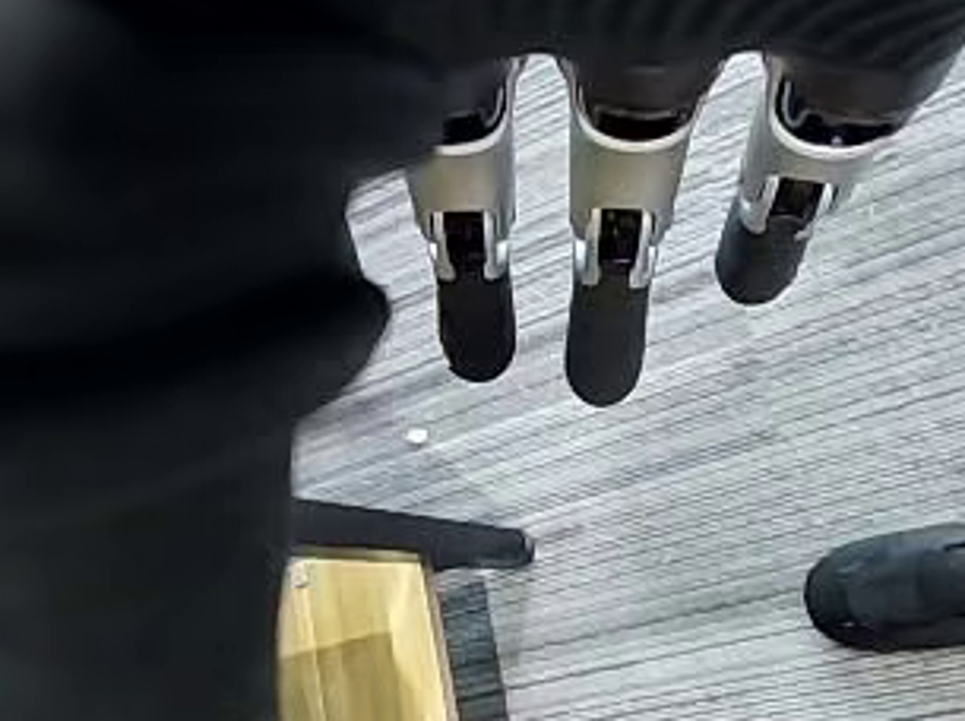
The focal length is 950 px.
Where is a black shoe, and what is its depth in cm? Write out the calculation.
Location: (909, 589)
Edges: (904, 532), (904, 649)
Apparent span = 649 - 532 = 117 px
Actual span ≈ 6.3 cm
Depth = focal length * actual span / apparent span = 950 * 6.3 / 117 = 51.2 cm
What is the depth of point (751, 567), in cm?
57.1
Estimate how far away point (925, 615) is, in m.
0.504
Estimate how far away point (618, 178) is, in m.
0.125
